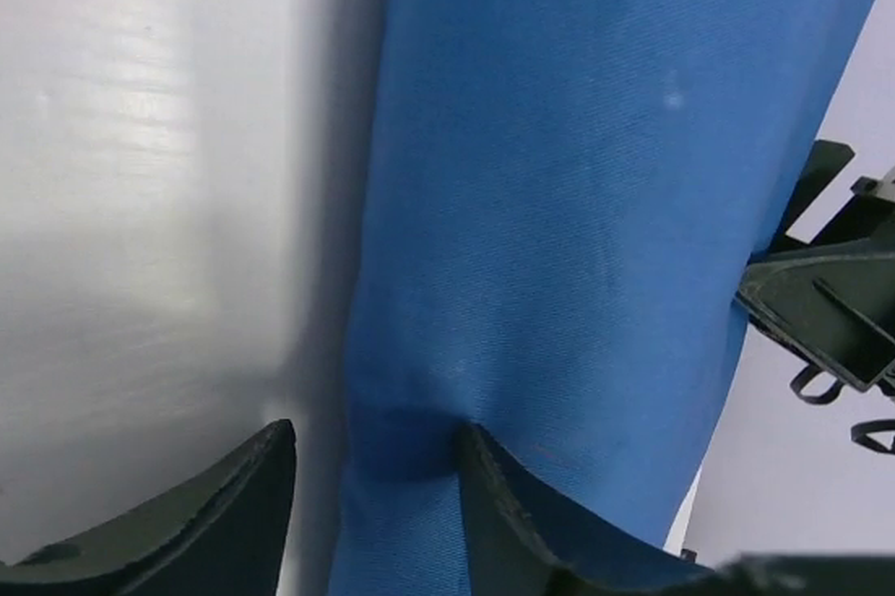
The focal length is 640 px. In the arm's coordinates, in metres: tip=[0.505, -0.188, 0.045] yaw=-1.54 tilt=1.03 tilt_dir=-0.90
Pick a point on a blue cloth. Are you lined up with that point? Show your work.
Blue cloth: pixel (595, 130)
Spot straight below the gripper: (378, 434)
Error right in the picture: about 0.036 m
Error up in the picture: about 0.067 m
Picture right, in the arm's axes = (cos(yaw), sin(yaw)) = (cos(-1.54), sin(-1.54)) = (0.031, -1.000)
Picture up, in the arm's axes = (-sin(yaw), cos(yaw)) = (1.000, 0.031)
Move = error right * picture right + error up * picture up = 0.036 * (0.031, -1.000) + 0.067 * (1.000, 0.031) = (0.068, -0.034) m
New position = tip + move = (0.505, -0.188) + (0.068, -0.034) = (0.573, -0.222) m
Length of the move = sqrt(0.068^2 + (-0.034)^2) = 0.076 m
Lined up (within 0.02 m)? 0.076 >= 0.02, so no
